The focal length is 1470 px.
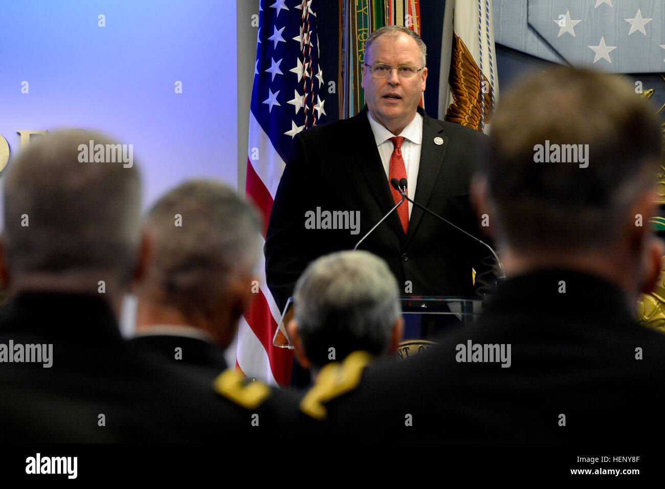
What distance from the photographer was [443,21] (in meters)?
8.50

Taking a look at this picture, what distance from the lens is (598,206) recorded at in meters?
1.37

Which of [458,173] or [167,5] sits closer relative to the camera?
[458,173]

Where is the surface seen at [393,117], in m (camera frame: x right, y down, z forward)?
(0.24, -0.50, 5.73)

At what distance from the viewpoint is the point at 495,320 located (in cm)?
145

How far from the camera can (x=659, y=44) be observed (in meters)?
8.00

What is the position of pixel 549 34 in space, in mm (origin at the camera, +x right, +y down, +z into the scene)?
(1211, -1173, 8195)

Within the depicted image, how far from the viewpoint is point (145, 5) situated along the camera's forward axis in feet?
30.9

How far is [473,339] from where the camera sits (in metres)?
1.42

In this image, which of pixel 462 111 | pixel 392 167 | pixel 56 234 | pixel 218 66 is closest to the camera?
pixel 56 234

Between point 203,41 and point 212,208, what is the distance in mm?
7526

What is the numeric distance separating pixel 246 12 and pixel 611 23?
2323mm

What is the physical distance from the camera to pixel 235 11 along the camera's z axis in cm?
936

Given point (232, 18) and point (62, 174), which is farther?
point (232, 18)

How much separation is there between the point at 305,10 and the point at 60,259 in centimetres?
670

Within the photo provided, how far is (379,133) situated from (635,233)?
14.4 ft

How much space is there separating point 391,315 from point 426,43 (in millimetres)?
6339

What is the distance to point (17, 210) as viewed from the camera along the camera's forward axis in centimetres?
159

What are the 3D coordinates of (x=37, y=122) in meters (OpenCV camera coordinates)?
(-1.90, -0.79, 9.46)

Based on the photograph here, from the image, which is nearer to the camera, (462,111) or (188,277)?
(188,277)

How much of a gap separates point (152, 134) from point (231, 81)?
0.61m

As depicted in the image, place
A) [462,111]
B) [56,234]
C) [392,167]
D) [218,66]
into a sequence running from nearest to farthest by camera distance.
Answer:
[56,234] → [392,167] → [462,111] → [218,66]

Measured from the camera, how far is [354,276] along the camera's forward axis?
237 centimetres
